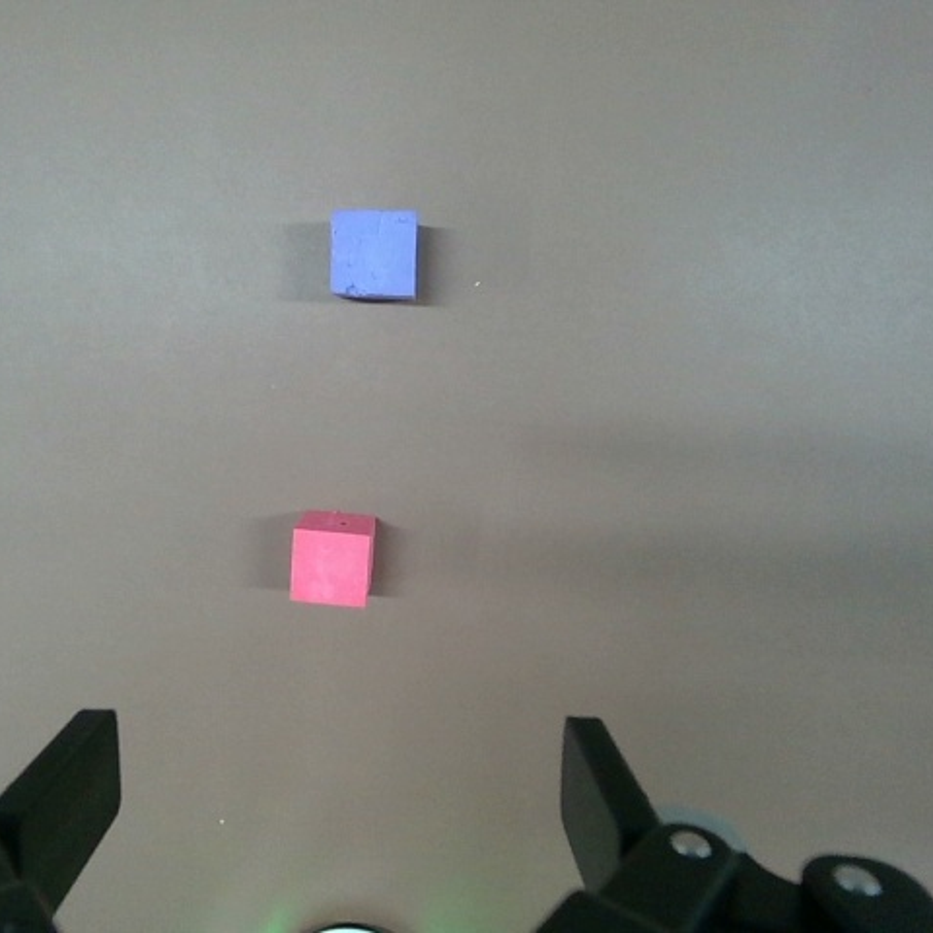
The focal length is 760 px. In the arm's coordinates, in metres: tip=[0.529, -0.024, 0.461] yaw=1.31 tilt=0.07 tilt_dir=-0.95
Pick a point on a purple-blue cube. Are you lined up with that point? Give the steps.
Purple-blue cube: at (372, 241)
Where the gripper would land: (402, 469)
Gap right in the image ≈ -0.016 m
Gap up in the image ≈ 0.174 m
Image right, in the arm's axes = (cos(yaw), sin(yaw)) = (cos(1.31), sin(1.31)) = (0.258, 0.966)
Image up, in the arm's axes = (-sin(yaw), cos(yaw)) = (-0.966, 0.258)
Move = gap right × image right + gap up × image up = -0.016 × (0.258, 0.966) + 0.174 × (-0.966, 0.258) = (-0.172, 0.029) m
Goal = tip + move = (0.529, -0.024) + (-0.172, 0.029) = (0.357, 0.005) m
Length of the move = √((-0.172)² + 0.029²) = 0.174 m
Lined up (within 0.02 m)? 0.174 ≥ 0.02, so no
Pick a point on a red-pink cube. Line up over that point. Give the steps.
Red-pink cube: at (333, 543)
Where the gripper would land: (402, 469)
Gap right in the image ≈ -0.052 m
Gap up in the image ≈ -0.048 m
Image right, in the arm's axes = (cos(yaw), sin(yaw)) = (cos(1.31), sin(1.31)) = (0.258, 0.966)
Image up, in the arm's axes = (-sin(yaw), cos(yaw)) = (-0.966, 0.258)
Move = gap right × image right + gap up × image up = -0.052 × (0.258, 0.966) + (-0.048) × (-0.966, 0.258) = (0.033, -0.063) m
Goal = tip + move = (0.529, -0.024) + (0.033, -0.063) = (0.562, -0.087) m
Length of the move = √(0.033² + (-0.063)²) = 0.071 m
Already lined up (within 0.02 m)? 0.071 ≥ 0.02, so no
